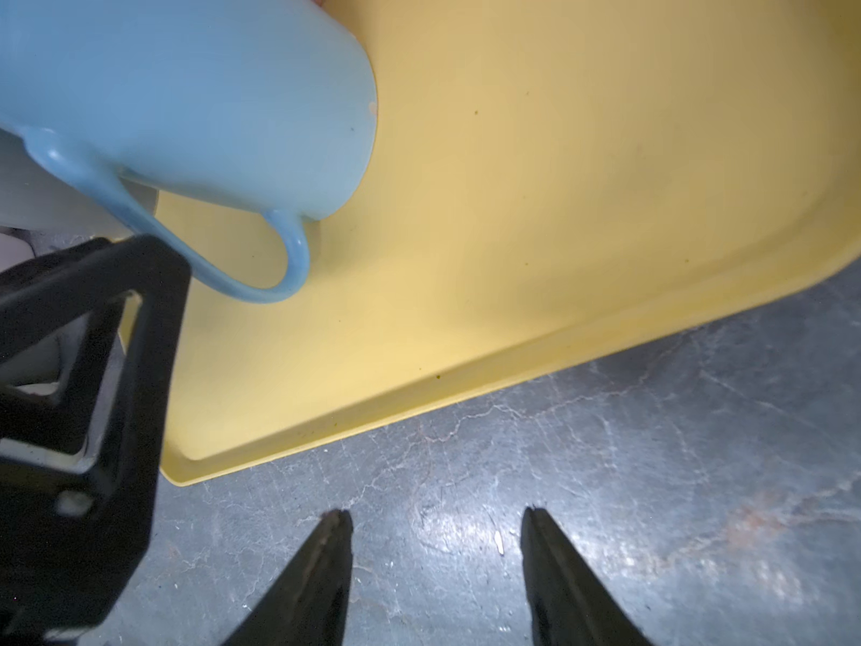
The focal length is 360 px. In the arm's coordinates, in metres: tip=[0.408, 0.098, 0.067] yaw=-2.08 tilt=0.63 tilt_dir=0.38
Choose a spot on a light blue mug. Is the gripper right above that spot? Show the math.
Light blue mug: at (212, 99)
Where the gripper would land: (502, 445)
Error right in the image ≈ -0.066 m
Error up in the image ≈ 0.111 m
Image right, in the arm's axes = (cos(yaw), sin(yaw)) = (cos(-2.08), sin(-2.08)) = (-0.487, -0.873)
Image up, in the arm's axes = (-sin(yaw), cos(yaw)) = (0.873, -0.487)
Move = error right × image right + error up × image up = -0.066 × (-0.487, -0.873) + 0.111 × (0.873, -0.487) = (0.129, 0.004) m
Target = tip + move = (0.408, 0.098) + (0.129, 0.004) = (0.537, 0.102) m
Length of the move = √(0.129² + 0.004²) = 0.129 m
Lined up (within 0.02 m)? 0.129 ≥ 0.02, so no
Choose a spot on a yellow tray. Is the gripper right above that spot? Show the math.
Yellow tray: at (636, 164)
Where the gripper would land: (502, 445)
Error right in the image ≈ 0.043 m
Error up in the image ≈ 0.093 m
Image right, in the arm's axes = (cos(yaw), sin(yaw)) = (cos(-2.08), sin(-2.08)) = (-0.487, -0.873)
Image up, in the arm's axes = (-sin(yaw), cos(yaw)) = (0.873, -0.487)
Move = error right × image right + error up × image up = 0.043 × (-0.487, -0.873) + 0.093 × (0.873, -0.487) = (0.060, -0.083) m
Target = tip + move = (0.408, 0.098) + (0.060, -0.083) = (0.468, 0.015) m
Length of the move = √(0.060² + (-0.083)²) = 0.102 m
Lined up (within 0.02 m)? 0.102 ≥ 0.02, so no
